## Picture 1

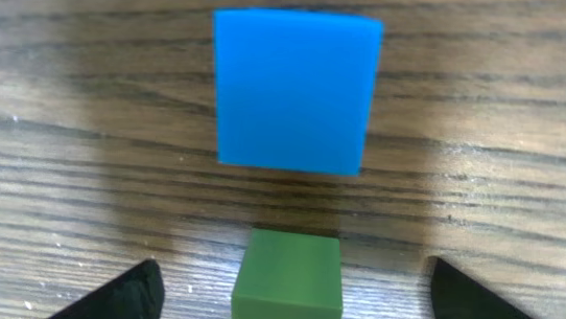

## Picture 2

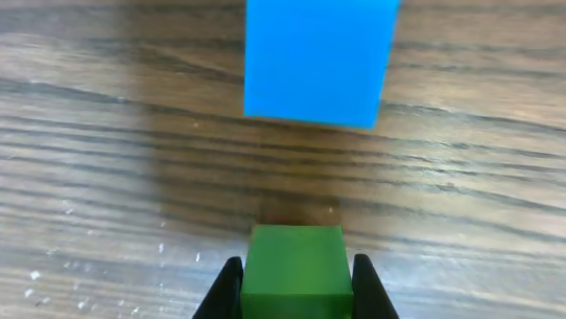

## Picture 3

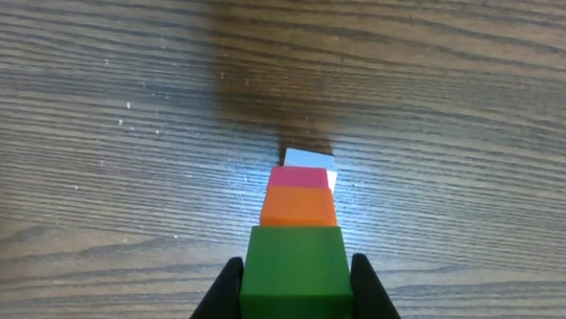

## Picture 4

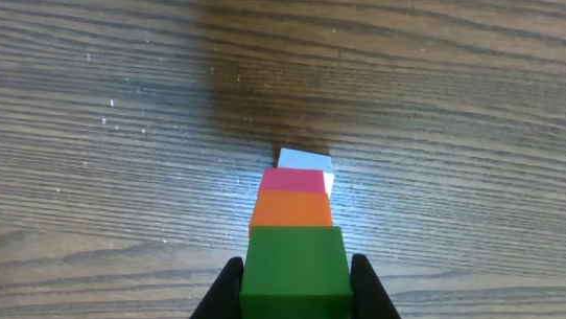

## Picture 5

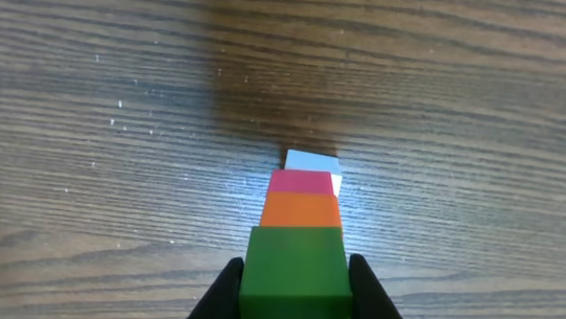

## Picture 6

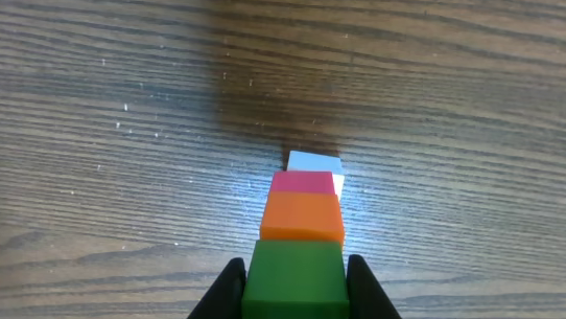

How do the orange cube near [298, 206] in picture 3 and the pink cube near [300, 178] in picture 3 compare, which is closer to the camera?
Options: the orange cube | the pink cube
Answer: the orange cube
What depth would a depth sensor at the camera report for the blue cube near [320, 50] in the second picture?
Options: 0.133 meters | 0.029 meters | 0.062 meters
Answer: 0.062 meters
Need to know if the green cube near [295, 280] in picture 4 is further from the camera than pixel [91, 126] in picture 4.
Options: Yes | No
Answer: No
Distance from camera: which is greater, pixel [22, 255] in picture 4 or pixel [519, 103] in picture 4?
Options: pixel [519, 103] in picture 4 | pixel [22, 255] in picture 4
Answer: pixel [22, 255] in picture 4
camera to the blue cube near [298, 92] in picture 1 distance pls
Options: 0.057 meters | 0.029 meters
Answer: 0.057 meters
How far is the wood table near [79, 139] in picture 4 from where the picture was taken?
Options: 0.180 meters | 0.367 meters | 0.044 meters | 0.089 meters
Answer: 0.180 meters
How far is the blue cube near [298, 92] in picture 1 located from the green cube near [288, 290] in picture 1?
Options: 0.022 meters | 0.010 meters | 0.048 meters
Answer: 0.048 meters
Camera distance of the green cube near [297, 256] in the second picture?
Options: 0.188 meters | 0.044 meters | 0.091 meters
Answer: 0.091 meters
